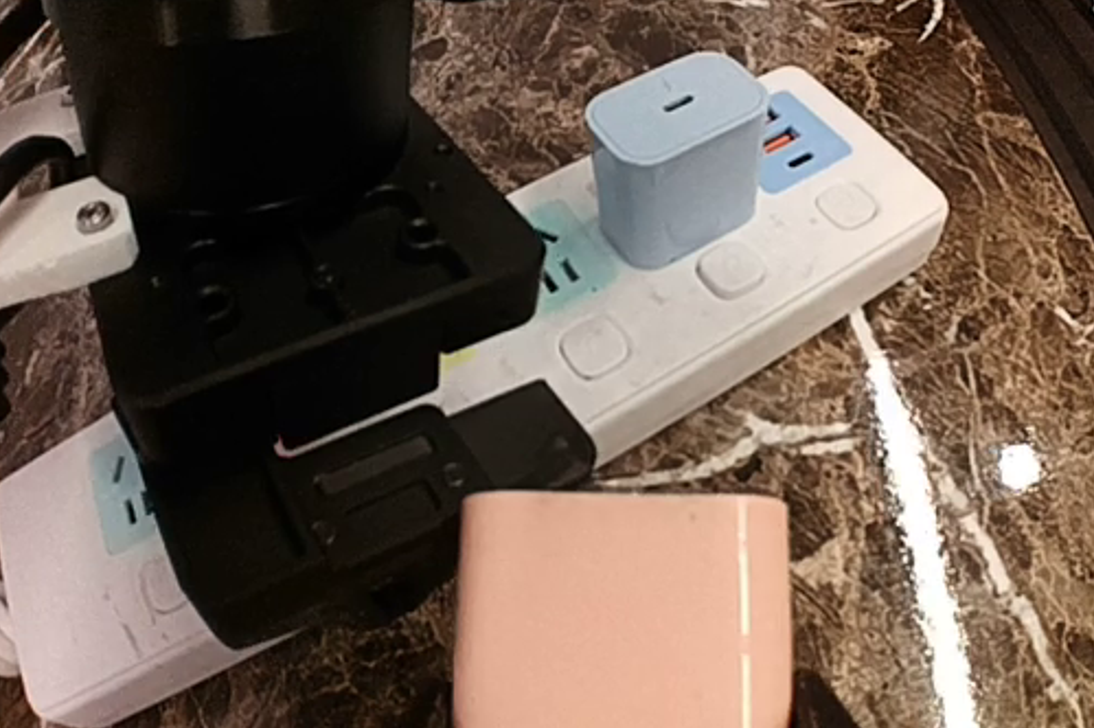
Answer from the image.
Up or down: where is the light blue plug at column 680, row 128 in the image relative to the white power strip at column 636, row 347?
up
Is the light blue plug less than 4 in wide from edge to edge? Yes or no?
yes
